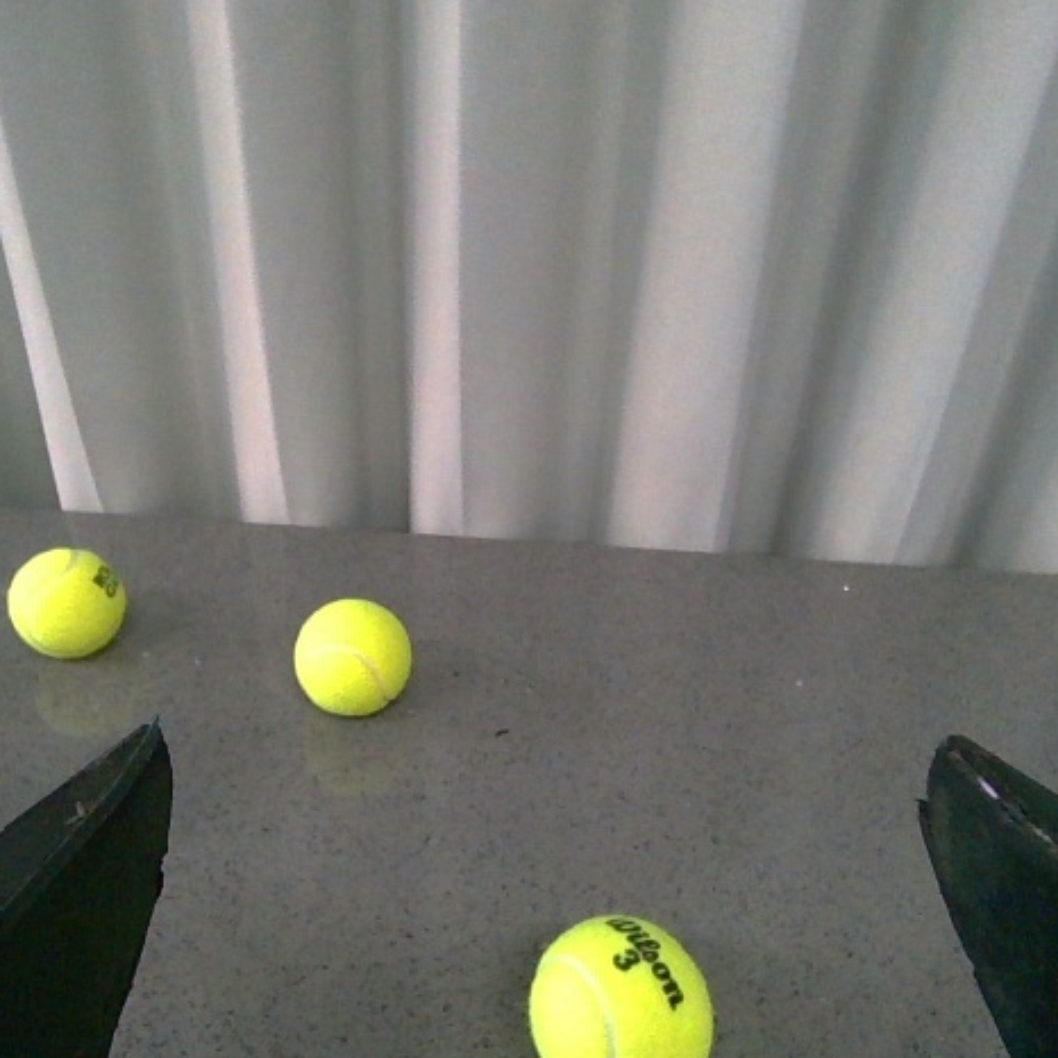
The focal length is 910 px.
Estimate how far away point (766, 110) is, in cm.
55.4
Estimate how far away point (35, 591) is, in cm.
54.7
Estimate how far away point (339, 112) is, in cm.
59.3
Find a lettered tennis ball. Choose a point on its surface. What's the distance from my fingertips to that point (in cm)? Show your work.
Where the fingertips would meet: at (530, 756), depth ≈ 10.0 cm
Lettered tennis ball: at (623, 1018), depth ≈ 30.3 cm
Ahead = object depth - fingertip depth = 30.3 - 10.0 = 20.3 cm
Right of the fingertips ≈ 4.7 cm
Down from the fingertips ≈ 13.4 cm
Total distance = sqrt(ahead^2 + right^2 + down^2) = sqrt(20.3^2 + 4.7^2 + 13.4^2) = 24.8 cm
